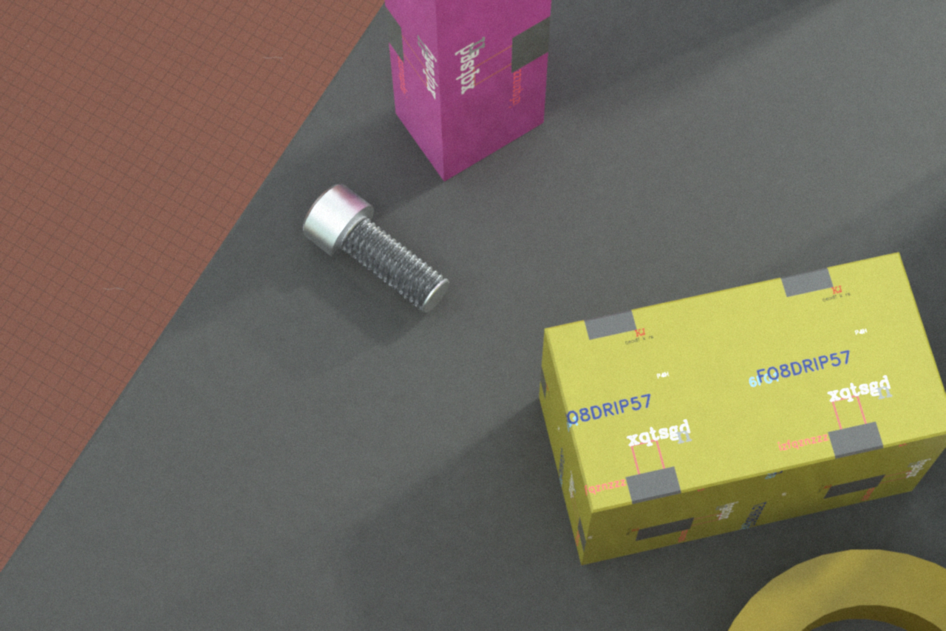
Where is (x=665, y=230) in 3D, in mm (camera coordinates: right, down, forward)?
(75, -33, 757)

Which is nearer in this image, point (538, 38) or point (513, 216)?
point (538, 38)

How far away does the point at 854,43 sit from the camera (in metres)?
0.79

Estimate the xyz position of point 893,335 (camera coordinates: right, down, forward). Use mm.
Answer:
(142, 7, 660)

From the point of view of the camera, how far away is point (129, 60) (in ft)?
5.05

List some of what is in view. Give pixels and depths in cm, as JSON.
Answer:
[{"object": "bolt", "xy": [371, 246], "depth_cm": 73.5}]

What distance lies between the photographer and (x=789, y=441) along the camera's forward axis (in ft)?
2.12

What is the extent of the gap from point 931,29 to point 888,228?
3.57 inches

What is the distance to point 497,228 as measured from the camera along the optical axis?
2.484ft

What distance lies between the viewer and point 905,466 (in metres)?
0.68

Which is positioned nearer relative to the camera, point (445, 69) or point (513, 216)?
point (445, 69)

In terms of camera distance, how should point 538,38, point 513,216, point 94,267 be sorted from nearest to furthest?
point 538,38, point 513,216, point 94,267

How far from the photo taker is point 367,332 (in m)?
0.74

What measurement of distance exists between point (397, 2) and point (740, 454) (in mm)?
195

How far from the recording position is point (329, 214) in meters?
0.73

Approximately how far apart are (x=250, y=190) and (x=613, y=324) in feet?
2.86

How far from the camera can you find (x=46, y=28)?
1.55m

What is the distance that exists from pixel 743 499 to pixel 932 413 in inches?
2.77
